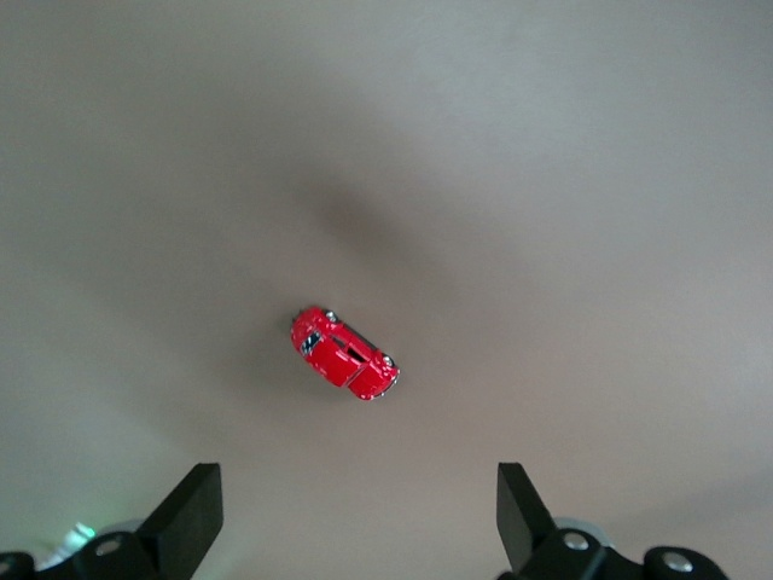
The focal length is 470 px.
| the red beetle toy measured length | 11cm |
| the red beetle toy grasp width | 5cm |
